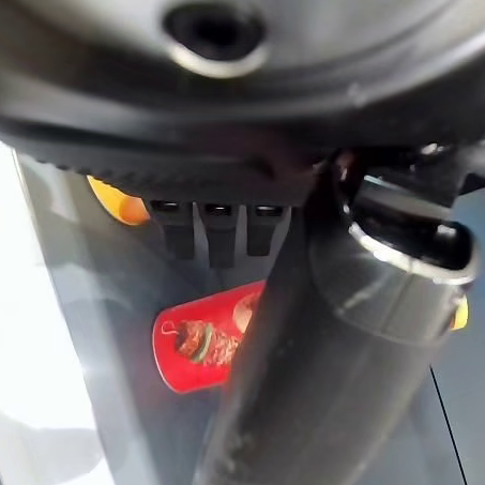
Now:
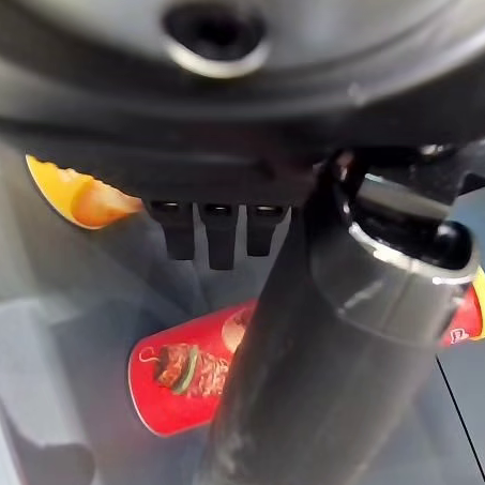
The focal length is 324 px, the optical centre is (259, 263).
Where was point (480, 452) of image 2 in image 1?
[454, 427]
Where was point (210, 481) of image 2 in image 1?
on the gripper
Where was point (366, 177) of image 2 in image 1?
on the gripper
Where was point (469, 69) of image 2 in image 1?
on the gripper
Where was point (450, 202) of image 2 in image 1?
on the gripper
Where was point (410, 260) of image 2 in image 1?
on the gripper
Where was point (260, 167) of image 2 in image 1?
on the gripper
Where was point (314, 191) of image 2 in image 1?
on the gripper
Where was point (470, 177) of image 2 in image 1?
on the gripper
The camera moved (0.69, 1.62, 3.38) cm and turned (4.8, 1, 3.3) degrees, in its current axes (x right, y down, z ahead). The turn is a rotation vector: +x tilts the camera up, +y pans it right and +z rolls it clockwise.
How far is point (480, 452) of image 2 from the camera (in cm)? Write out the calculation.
Match in image 1: (454, 427)
Lens distortion: small
Corrected for the turn = (454, 427) rotated by (-4.8, -1, -3.3) degrees = (465, 449)
Disparity in x = 465 - 480 = -15 px
Pixels from centre = 465 - 259 = 206 px
Depth = (focal length * move right - pixels from centre * move ahead) / disparity = (324 * 0.69 - 206 * 3.38) / (-15) = (223.56 - 696.28) / (-15) = -472.72 / (-15) = 31.5 cm
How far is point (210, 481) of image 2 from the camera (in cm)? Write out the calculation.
Match in image 1: it moves with the camera, so can't triangulate
Estimated depth ~ 9.6 cm
